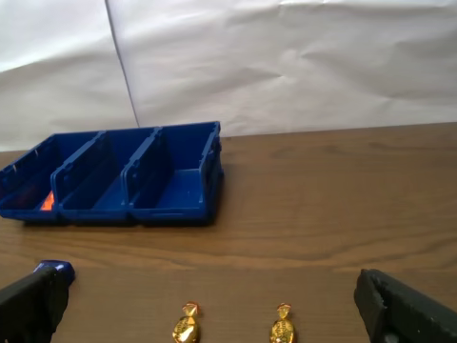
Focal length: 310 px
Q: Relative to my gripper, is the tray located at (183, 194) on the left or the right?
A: left
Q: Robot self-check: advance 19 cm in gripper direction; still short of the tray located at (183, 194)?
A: Yes
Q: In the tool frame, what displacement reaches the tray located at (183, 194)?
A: 5.2 cm left, 17.0 cm down, 31.5 cm forward
